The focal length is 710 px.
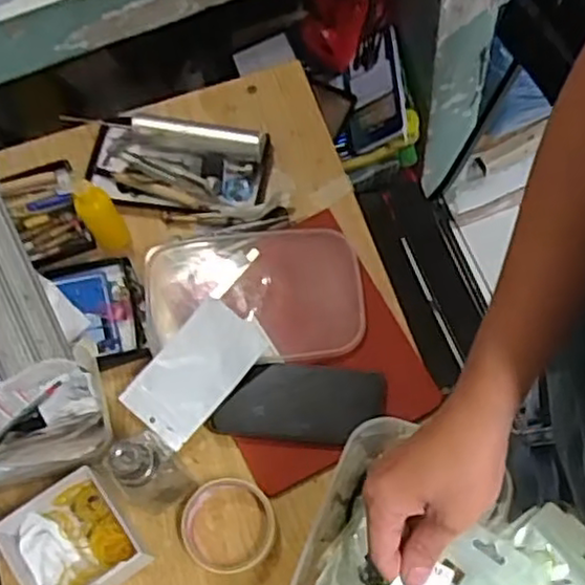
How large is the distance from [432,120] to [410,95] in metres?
0.055

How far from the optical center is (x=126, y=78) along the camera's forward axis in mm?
1279

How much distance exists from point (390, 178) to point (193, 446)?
0.733 m

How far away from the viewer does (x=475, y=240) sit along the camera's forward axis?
59.27 inches

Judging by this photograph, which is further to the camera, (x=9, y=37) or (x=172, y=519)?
(x=9, y=37)

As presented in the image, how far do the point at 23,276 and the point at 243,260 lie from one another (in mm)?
384

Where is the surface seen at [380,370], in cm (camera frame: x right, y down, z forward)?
(8.8, 7.9, 69.4)

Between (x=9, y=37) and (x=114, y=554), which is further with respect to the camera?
(x=9, y=37)

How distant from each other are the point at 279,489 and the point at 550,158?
39.5 centimetres

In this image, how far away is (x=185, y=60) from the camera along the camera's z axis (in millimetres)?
1262

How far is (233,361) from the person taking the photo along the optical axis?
689mm

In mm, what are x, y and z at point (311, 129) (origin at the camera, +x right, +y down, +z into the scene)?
(24, -171, 816)

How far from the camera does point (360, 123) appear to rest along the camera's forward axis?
46.41 inches

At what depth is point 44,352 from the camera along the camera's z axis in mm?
368

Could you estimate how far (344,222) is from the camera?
76.8cm

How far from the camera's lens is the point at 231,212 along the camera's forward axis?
30.46 inches

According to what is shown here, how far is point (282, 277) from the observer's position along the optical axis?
738 millimetres

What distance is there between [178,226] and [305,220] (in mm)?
133

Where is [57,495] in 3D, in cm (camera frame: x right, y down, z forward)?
(-21.5, 18.8, 64.8)

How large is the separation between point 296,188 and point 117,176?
0.191m

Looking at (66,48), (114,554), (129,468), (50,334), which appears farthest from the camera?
(66,48)

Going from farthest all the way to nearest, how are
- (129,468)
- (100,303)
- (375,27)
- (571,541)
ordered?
1. (375,27)
2. (100,303)
3. (129,468)
4. (571,541)

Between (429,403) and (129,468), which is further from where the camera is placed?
(429,403)
